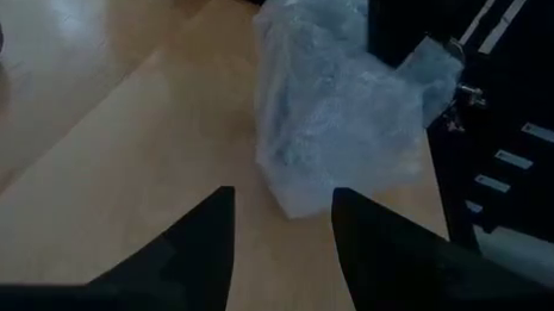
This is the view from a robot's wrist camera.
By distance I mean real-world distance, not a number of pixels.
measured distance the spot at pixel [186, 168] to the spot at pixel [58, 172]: 7.1 centimeters
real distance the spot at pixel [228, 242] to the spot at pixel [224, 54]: 28.5 centimeters
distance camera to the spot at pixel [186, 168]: 23.3 centimeters
